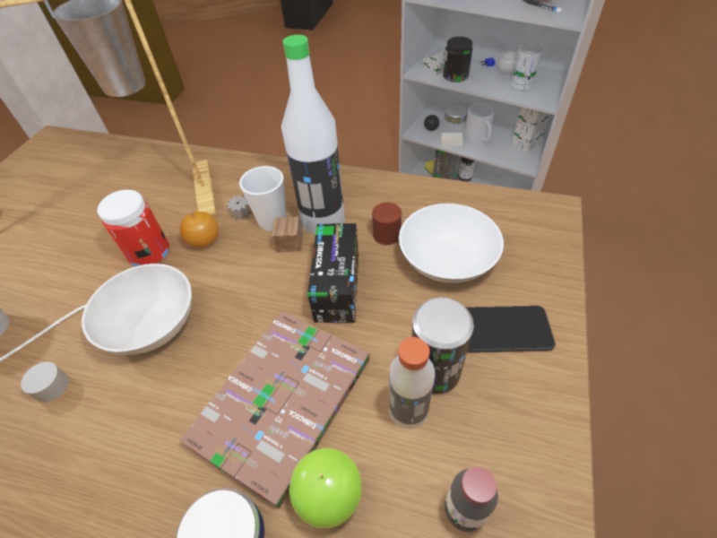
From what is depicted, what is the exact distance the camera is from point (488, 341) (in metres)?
0.60

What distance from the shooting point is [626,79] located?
7.578ft

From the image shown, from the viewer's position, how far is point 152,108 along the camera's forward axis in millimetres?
2371

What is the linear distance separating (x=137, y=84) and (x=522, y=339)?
661 millimetres

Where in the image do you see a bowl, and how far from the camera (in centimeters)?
(451, 242), 72.5 centimeters

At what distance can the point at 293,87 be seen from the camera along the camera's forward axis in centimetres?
58.3

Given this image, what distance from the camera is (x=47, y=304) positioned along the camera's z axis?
693mm

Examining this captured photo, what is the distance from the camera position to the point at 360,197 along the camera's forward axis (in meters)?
0.81

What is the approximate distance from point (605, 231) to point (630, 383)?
0.60 m

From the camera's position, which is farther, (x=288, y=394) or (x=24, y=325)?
(x=24, y=325)

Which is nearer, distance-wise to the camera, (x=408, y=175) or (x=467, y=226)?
(x=467, y=226)

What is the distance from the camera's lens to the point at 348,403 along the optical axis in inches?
22.34

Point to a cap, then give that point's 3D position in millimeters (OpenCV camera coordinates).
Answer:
[45,382], at (-399, 144, 576)

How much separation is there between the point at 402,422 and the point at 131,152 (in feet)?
2.57

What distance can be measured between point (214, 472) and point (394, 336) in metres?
0.28

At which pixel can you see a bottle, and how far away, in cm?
(471, 498), 40.2 cm

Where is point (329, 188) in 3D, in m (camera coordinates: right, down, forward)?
(-0.044, -0.122, 0.688)

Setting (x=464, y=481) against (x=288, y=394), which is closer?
(x=464, y=481)

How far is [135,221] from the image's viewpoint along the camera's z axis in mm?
665

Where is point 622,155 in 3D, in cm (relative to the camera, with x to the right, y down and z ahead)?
(112.3, -48.2, 192.4)

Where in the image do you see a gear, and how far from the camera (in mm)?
[238, 208], 775 mm
